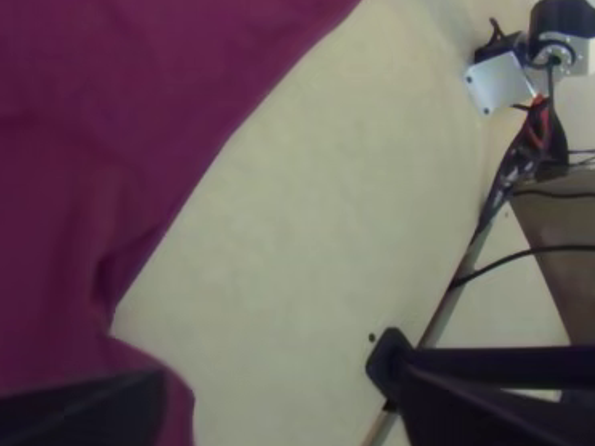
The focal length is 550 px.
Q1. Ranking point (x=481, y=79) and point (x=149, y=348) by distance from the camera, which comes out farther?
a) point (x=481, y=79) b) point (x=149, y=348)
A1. a)

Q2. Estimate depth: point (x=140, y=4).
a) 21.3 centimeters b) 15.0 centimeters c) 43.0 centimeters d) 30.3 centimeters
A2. d)

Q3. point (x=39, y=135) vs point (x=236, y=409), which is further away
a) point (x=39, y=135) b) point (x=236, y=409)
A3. b)

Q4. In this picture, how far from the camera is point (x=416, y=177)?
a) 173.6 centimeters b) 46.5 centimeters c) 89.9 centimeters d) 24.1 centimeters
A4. b)

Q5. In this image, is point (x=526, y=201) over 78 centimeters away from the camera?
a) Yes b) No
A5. a)

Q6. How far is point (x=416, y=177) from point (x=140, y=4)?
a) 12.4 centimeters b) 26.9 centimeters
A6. b)

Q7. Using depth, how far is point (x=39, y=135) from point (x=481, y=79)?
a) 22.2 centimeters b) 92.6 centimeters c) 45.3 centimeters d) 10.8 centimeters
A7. c)

